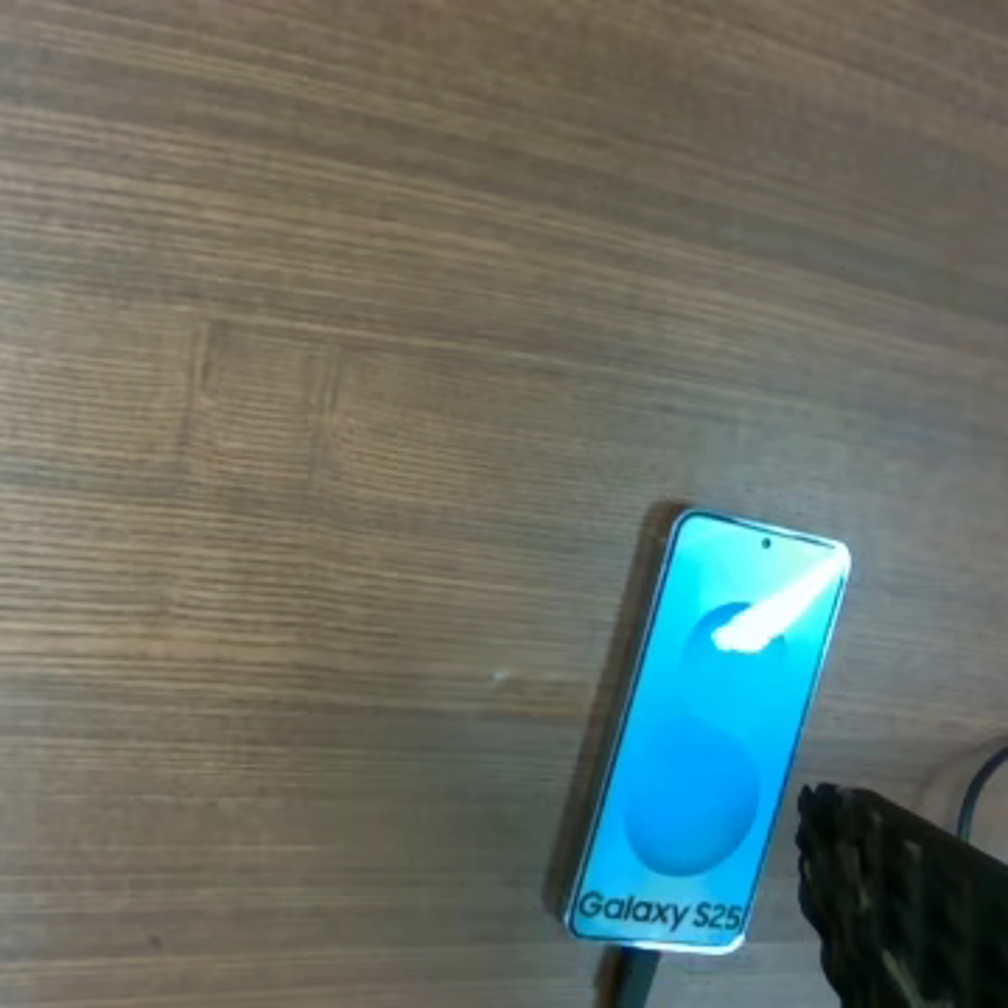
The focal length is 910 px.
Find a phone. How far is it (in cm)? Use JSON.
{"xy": [729, 656], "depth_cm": 29.7}
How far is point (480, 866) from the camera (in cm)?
29.1
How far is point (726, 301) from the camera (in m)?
0.29
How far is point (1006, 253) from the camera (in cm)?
31.9
